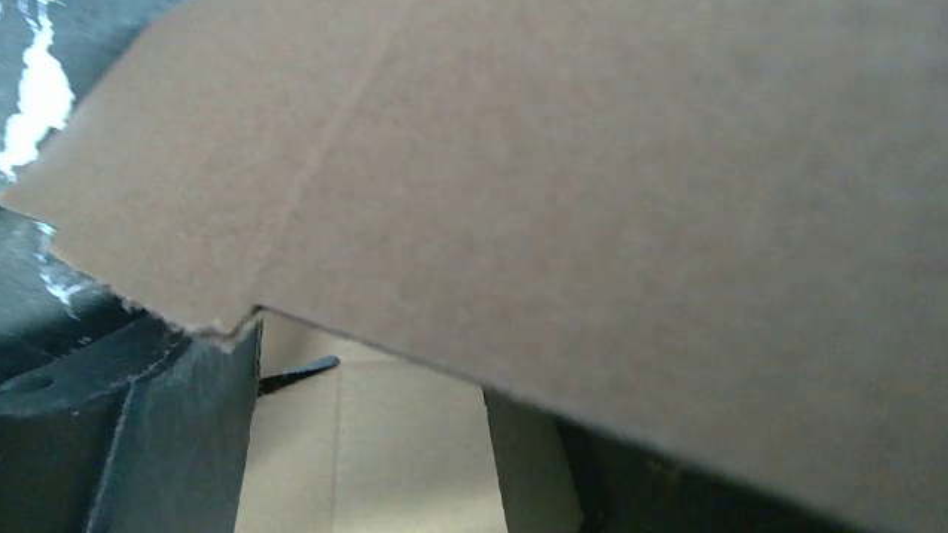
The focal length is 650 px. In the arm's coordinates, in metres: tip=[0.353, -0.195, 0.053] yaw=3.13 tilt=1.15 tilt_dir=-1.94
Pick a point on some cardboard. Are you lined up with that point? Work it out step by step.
Cardboard: pixel (378, 466)
Where the gripper would land, going straight down: (287, 273)
Offset right in the picture ≈ 0.033 m
Offset up in the picture ≈ -0.056 m
Picture right, in the arm's axes = (cos(yaw), sin(yaw)) = (cos(3.13), sin(3.13)) = (-1.000, 0.012)
Picture up, in the arm's axes = (-sin(yaw), cos(yaw)) = (-0.012, -1.000)
Move = offset right × picture right + offset up × picture up = 0.033 × (-1.000, 0.012) + (-0.056) × (-0.012, -1.000) = (-0.032, 0.056) m
Target = tip + move = (0.353, -0.195) + (-0.032, 0.056) = (0.321, -0.139) m
Length of the move = √((-0.032)² + 0.056²) = 0.064 m
Lined up (within 0.02 m)? 0.064 ≥ 0.02, so no
